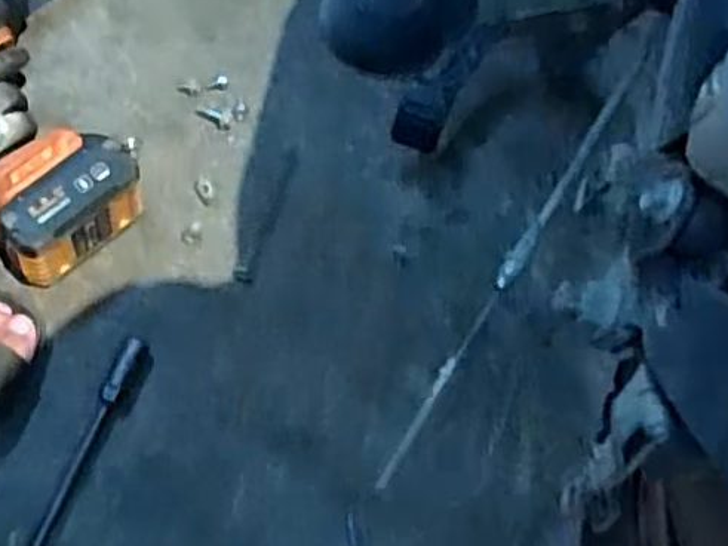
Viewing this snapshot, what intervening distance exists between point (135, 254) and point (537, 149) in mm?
327

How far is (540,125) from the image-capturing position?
760 millimetres

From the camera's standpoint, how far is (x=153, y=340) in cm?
64.5

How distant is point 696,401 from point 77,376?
0.41 meters

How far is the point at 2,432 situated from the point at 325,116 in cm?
35.7

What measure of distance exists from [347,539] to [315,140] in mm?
308

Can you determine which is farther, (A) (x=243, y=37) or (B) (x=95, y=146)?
(A) (x=243, y=37)

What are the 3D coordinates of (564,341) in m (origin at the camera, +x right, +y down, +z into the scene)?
(0.134, 0.049, 0.694)

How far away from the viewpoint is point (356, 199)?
718mm

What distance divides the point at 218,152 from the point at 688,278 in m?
0.40

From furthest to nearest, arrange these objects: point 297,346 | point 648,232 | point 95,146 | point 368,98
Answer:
1. point 368,98
2. point 297,346
3. point 95,146
4. point 648,232

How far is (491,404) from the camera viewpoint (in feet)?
2.23

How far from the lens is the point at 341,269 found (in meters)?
0.70

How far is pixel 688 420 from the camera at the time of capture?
38.3cm

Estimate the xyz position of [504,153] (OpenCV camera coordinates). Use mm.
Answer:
(102, -94, 747)

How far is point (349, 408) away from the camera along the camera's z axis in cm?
65.7

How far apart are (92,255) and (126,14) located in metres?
0.23

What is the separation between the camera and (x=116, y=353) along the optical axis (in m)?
0.63

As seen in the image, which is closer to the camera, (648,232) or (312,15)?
(648,232)

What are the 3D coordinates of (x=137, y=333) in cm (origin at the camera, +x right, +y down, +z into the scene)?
(-16.8, 4.5, 64.3)

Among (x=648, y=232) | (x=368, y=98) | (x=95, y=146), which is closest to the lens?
(x=648, y=232)

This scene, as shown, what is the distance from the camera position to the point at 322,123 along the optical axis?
0.73 m

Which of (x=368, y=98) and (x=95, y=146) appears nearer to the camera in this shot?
(x=95, y=146)
